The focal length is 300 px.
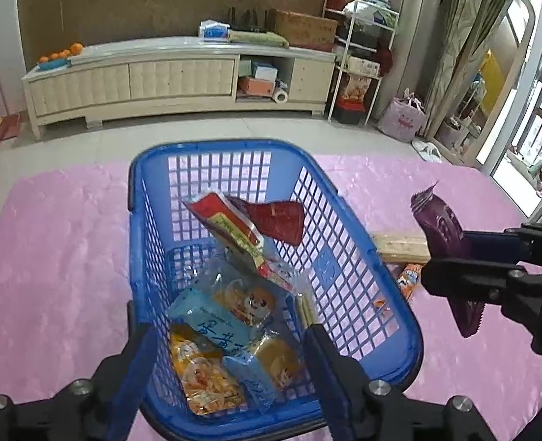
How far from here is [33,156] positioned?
106.0 cm

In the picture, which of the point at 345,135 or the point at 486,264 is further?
the point at 345,135

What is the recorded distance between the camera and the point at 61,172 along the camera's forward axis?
0.400 metres

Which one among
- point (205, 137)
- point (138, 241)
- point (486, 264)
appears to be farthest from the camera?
point (205, 137)

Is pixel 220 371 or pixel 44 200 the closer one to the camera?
pixel 220 371

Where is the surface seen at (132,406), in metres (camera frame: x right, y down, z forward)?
(-0.040, 0.055, 0.071)

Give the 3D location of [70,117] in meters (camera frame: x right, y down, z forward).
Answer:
(-0.960, -0.537, 1.187)

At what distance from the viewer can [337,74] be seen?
155.1 cm

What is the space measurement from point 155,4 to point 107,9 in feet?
0.847

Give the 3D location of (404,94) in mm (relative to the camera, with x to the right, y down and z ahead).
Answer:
(868, -807, 1675)

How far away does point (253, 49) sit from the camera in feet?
4.282

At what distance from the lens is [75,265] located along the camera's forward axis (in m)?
0.285

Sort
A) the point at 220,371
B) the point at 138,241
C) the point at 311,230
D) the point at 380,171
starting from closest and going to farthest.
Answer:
the point at 138,241, the point at 220,371, the point at 311,230, the point at 380,171

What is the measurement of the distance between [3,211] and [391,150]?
5.697ft

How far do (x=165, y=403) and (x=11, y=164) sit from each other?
149.3 centimetres

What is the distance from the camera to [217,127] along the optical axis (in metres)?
1.415

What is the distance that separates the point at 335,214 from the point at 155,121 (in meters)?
1.377

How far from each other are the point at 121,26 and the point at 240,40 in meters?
0.663

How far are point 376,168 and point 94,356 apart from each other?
549mm

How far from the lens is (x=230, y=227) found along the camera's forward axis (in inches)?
11.42

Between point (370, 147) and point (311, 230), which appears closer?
point (311, 230)

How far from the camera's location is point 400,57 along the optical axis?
4.944 ft

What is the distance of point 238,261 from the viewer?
255mm
